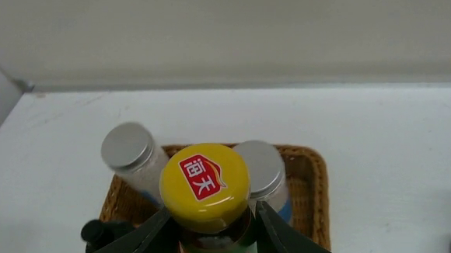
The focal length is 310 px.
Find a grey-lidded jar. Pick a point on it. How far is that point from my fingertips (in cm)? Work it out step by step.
Where the fingertips would meet: at (217, 209), depth ≈ 14.9 cm
Grey-lidded jar: at (130, 151), depth ≈ 32.7 cm
Forward = object depth − fingertip depth = 32.7 − 14.9 = 17.8 cm
Right of the fingertips ≈ -9.9 cm
Down from the fingertips ≈ -3.9 cm
Distance = √(forward² + right² + down²) = √(17.8² + (-9.9)² + (-3.9)²) = 20.7 cm
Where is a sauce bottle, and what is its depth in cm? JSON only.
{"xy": [204, 179], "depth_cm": 10.6}
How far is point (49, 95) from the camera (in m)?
0.684
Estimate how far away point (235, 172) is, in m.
0.108
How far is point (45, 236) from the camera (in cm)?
48.5
